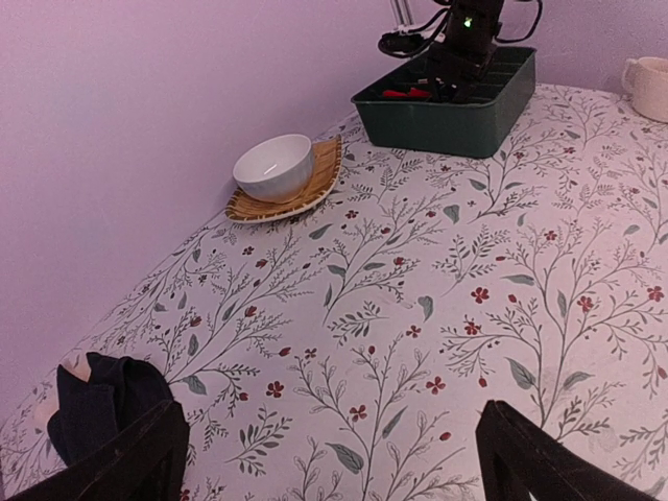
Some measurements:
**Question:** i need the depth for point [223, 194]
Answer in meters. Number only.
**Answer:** 0.565

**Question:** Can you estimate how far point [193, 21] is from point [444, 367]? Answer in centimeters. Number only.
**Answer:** 55.3

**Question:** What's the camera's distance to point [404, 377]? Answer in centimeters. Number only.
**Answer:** 26.2

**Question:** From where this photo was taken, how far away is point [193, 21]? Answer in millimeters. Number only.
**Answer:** 436

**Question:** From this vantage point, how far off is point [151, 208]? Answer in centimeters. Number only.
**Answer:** 48.2

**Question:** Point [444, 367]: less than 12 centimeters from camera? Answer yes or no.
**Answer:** no

